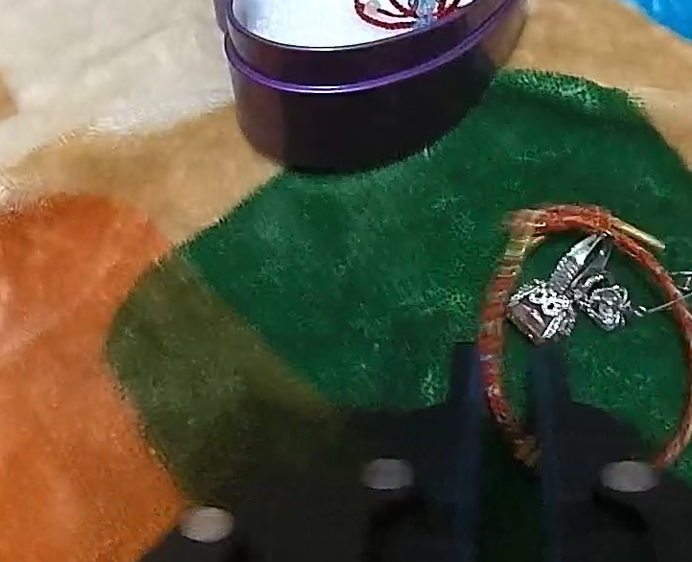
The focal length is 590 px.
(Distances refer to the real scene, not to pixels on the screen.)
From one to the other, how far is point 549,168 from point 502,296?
0.130ft

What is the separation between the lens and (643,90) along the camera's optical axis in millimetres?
145

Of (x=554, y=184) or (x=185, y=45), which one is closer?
(x=554, y=184)

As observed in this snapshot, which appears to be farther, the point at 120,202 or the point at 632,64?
the point at 632,64

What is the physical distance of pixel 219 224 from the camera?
13.9cm

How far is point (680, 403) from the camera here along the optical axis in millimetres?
114

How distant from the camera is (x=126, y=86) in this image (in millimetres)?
158

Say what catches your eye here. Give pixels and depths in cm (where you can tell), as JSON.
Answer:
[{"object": "orange braided bracelet", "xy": [588, 323]}, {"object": "purple heart-shaped tin", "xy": [357, 74], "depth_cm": 12.0}]

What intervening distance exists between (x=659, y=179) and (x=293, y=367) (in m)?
0.11

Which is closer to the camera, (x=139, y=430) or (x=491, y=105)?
(x=139, y=430)

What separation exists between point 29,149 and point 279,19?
3.04 inches

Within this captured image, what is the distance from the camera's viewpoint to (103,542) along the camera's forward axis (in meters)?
0.09

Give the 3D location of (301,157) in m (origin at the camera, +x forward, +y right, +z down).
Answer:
(0.141, -0.011, -0.029)

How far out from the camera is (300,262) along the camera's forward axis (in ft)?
0.44

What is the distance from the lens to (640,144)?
0.470 ft

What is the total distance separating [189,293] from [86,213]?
37 mm

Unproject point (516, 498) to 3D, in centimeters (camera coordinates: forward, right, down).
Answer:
(10.8, 3.1, 4.4)

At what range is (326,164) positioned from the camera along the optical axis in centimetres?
14.1
